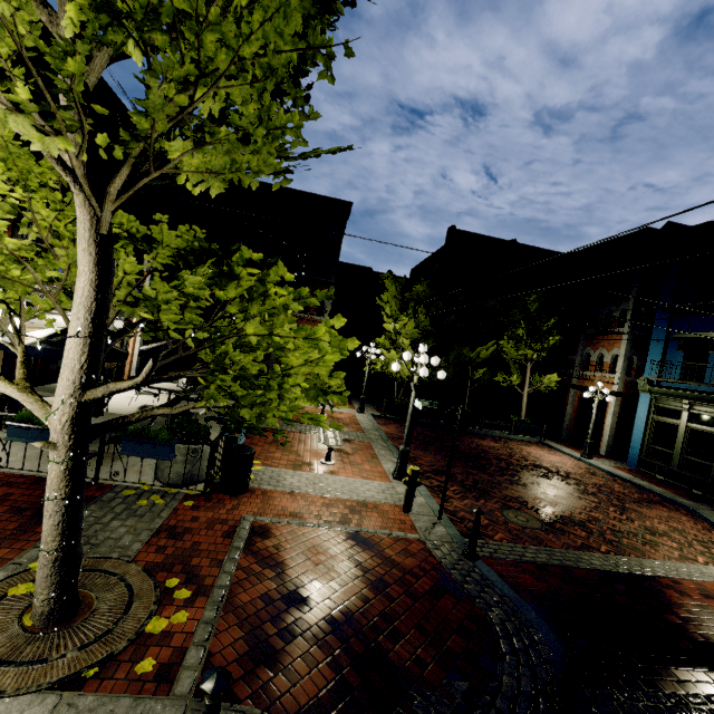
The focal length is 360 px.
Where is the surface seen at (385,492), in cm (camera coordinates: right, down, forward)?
(68, 324, 852)

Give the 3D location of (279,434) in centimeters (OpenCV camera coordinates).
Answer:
(-77, 77, 353)

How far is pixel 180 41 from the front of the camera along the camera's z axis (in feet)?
7.35

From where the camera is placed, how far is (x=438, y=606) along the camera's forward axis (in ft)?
16.5

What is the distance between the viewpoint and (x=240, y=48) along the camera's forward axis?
2.42 m

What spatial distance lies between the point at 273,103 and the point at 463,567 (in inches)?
268

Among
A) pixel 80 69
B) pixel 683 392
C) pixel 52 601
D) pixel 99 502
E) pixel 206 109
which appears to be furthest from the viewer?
pixel 683 392

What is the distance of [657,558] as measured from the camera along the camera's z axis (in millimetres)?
7895

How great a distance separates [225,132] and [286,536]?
5.72 meters

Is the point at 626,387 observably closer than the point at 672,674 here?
No

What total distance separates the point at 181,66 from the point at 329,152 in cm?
167

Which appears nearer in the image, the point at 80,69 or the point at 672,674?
the point at 80,69

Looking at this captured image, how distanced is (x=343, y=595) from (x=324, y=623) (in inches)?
22.0

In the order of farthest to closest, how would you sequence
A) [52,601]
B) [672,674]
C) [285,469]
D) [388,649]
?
[285,469], [672,674], [388,649], [52,601]

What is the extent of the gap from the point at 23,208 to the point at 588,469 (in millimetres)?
21239

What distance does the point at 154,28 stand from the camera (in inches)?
83.9

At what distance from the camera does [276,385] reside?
115 inches

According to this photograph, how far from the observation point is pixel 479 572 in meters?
5.89

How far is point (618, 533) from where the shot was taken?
889 cm

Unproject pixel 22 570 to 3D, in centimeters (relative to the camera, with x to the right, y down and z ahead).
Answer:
(-395, 252, 422)

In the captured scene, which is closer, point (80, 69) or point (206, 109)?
point (80, 69)

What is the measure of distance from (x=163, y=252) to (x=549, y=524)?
9.85 metres

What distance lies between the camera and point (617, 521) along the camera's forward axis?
31.9ft
